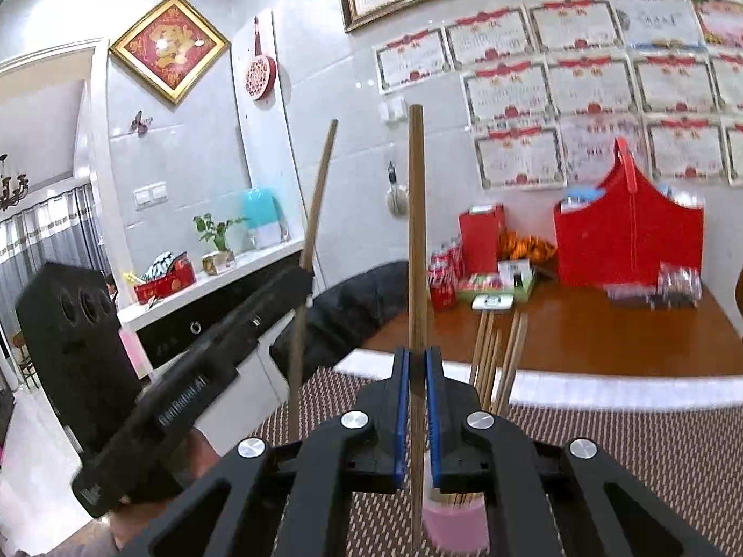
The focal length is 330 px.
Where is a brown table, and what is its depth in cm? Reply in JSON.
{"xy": [604, 334], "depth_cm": 57.6}
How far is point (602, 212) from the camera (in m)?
0.70
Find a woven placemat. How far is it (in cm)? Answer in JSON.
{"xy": [657, 458], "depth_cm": 27.9}
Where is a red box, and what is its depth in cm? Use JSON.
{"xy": [483, 238], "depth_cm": 94.5}
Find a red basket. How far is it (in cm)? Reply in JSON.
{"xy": [628, 243], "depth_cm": 69.0}
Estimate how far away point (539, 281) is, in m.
0.89
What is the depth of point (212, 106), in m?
1.26
